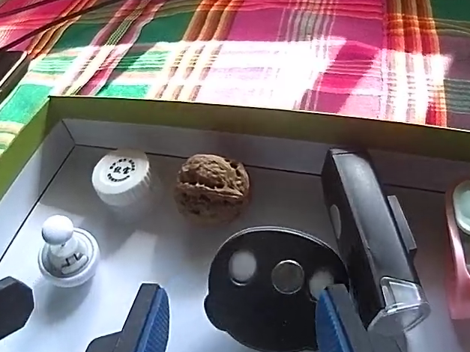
Question: If this photo were mirrored by mistake, on which side of the black round disc would the black torch appear, right or left?
Answer: Left

Question: If the black round disc and the white cap at (124, 175) traded places, would the white cap at (124, 175) end up to the left or right of the black round disc?
Answer: Right

Question: Pushing the white cap at (124, 175) away from the black torch: left or right, camera view?
Answer: Left

